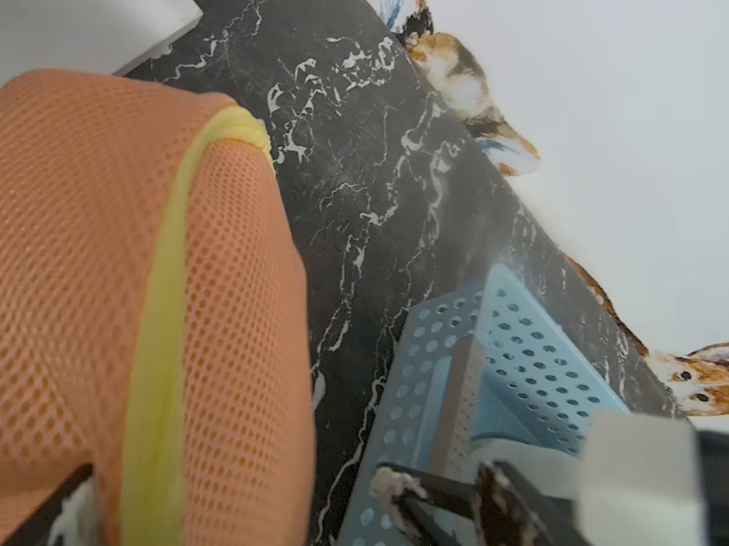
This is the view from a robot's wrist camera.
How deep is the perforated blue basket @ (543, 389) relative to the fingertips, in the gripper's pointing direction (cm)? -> 19.8 cm.
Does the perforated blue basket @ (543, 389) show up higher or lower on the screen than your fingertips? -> Higher.
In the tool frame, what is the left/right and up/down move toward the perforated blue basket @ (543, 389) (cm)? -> Right 18.1 cm; down 17.7 cm.
